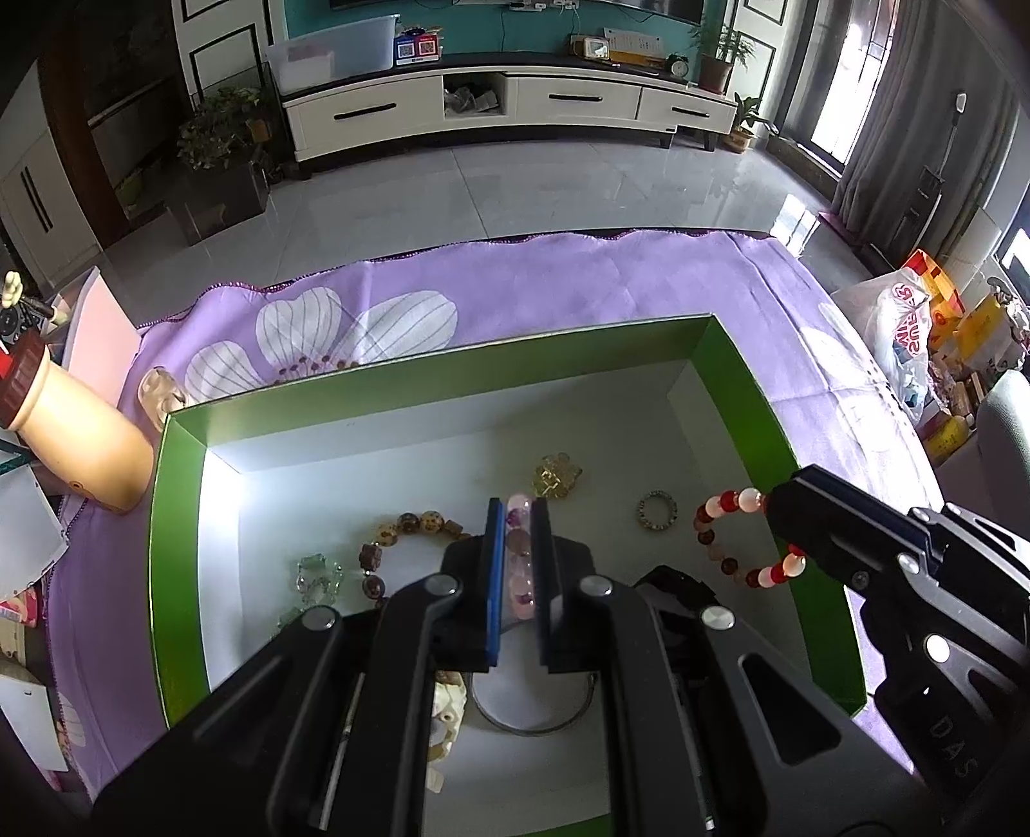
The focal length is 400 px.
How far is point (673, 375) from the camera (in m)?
0.211
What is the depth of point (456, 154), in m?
1.330
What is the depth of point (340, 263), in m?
0.967
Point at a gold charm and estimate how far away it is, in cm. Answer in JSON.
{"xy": [552, 478], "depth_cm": 19.6}
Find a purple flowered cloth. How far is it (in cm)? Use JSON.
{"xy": [241, 338], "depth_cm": 25.2}
